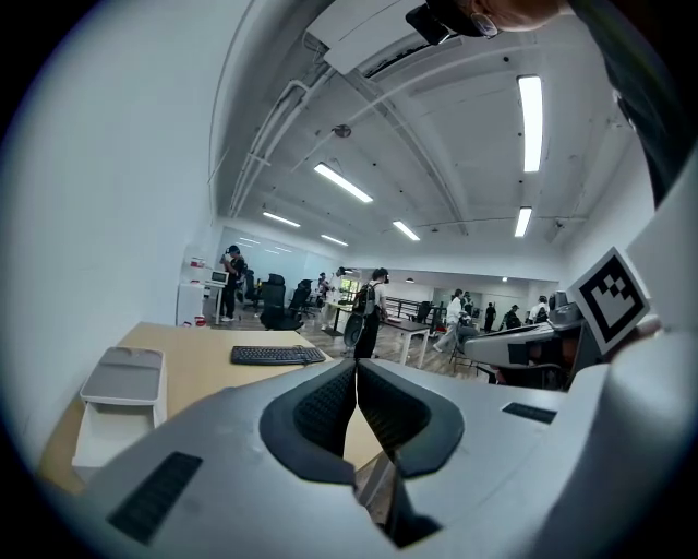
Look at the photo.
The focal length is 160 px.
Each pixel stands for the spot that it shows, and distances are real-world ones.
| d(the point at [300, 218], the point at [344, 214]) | 5.0 ft |
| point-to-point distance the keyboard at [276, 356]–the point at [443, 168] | 11.4 ft |
